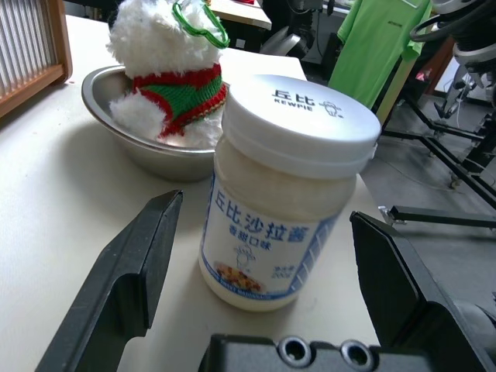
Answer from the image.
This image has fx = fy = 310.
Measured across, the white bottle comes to 56 mm.
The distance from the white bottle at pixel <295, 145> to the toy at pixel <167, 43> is 147 mm.
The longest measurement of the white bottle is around 117 mm.
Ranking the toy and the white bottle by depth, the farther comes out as the toy.
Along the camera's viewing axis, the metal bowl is 205 mm out.
